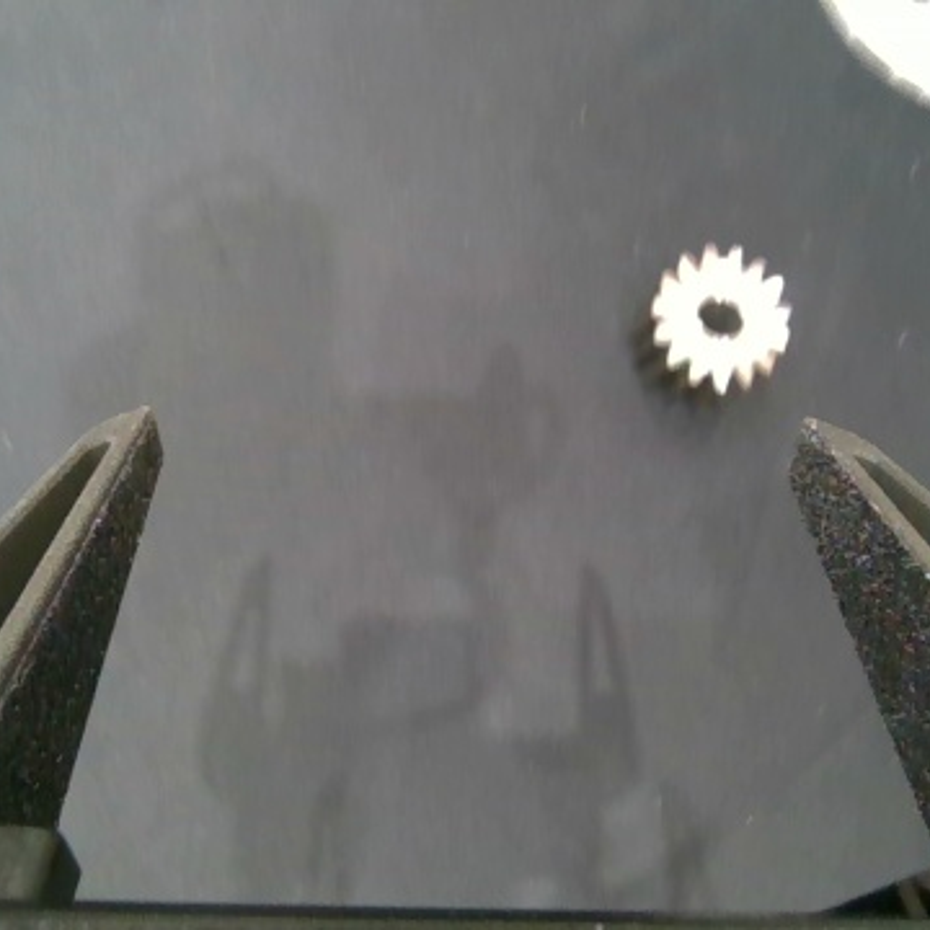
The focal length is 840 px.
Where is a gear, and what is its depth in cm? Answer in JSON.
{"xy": [719, 311], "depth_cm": 26.1}
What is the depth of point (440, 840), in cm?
25.0
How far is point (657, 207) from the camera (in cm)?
28.6
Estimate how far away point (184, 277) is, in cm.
27.4
